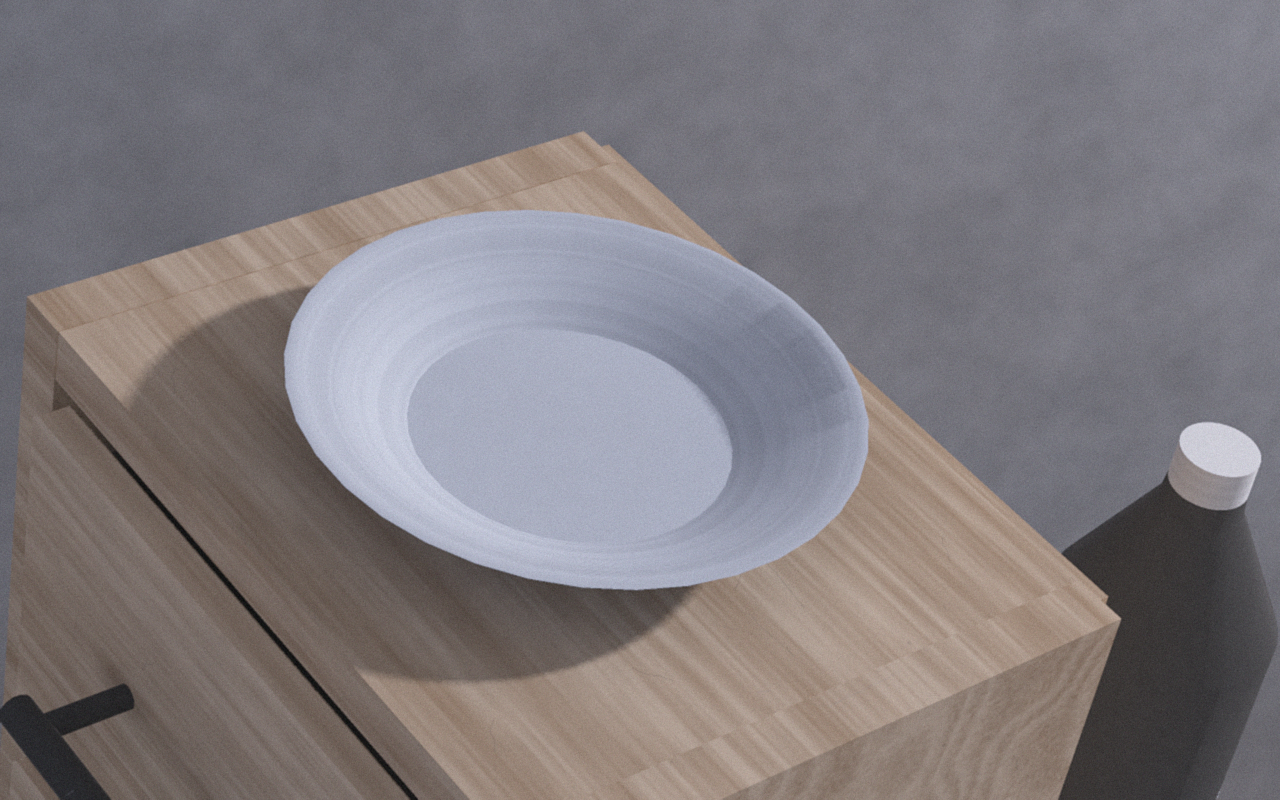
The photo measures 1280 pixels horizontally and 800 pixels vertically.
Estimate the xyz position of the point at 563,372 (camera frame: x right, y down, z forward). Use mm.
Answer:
(-22, -8, 939)

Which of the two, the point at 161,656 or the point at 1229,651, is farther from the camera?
the point at 1229,651

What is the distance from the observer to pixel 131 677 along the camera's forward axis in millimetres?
921

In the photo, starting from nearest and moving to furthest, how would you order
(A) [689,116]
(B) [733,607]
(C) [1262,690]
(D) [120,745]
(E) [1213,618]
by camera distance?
(B) [733,607] < (D) [120,745] < (E) [1213,618] < (A) [689,116] < (C) [1262,690]

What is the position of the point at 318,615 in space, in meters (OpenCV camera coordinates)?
(-0.084, 0.056, 0.851)

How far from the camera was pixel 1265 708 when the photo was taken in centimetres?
186.4

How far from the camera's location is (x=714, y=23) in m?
1.422

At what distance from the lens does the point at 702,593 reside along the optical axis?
882mm

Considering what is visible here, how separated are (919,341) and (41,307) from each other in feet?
2.380

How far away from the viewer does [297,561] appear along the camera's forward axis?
2.840 feet

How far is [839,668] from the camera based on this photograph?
34.18 inches

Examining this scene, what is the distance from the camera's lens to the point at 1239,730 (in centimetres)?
122.8

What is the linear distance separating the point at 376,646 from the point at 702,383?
0.148m

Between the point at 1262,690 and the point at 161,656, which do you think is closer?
the point at 161,656

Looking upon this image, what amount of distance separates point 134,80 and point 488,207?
0.389 metres

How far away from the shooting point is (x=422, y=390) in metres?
0.923

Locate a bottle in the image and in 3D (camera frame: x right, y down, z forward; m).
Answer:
(1177, 629), at (0.195, 0.083, 1.187)

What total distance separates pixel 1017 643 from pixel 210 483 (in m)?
0.223
